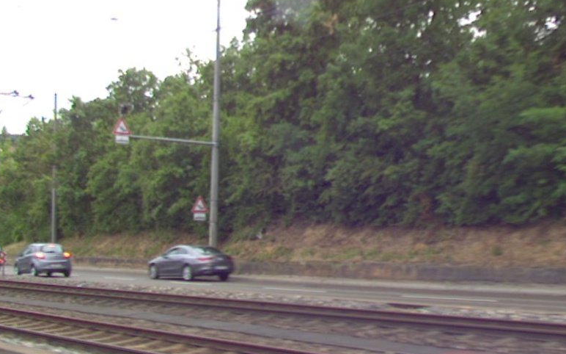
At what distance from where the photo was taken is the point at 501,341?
9.67 m

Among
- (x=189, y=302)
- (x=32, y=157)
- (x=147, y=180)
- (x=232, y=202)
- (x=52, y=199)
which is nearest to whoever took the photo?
(x=189, y=302)

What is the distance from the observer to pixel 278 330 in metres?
12.0

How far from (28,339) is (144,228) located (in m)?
31.6

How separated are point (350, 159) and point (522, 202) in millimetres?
7198

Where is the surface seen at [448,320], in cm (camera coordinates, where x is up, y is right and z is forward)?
(-246, 292, 1258)

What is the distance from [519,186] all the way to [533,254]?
264cm

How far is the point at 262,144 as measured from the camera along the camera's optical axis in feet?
107

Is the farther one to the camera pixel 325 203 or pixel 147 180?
pixel 147 180

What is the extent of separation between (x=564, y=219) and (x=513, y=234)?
167 cm

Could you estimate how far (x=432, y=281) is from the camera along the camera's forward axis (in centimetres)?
2304

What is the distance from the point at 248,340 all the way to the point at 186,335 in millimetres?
991

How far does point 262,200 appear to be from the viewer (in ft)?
108

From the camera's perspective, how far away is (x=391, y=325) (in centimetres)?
1164

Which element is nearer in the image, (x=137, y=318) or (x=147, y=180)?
(x=137, y=318)

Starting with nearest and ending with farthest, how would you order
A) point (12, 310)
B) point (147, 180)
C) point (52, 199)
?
point (12, 310) < point (147, 180) < point (52, 199)

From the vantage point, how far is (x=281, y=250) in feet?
98.8

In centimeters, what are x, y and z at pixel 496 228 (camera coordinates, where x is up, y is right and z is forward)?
(-159, 692, 2306)

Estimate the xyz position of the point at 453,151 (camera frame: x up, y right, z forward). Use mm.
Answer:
(818, 5732, 24270)

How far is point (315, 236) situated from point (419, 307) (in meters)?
15.4

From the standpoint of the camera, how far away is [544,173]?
21264 millimetres

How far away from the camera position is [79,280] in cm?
2662

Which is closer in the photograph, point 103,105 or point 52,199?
point 103,105
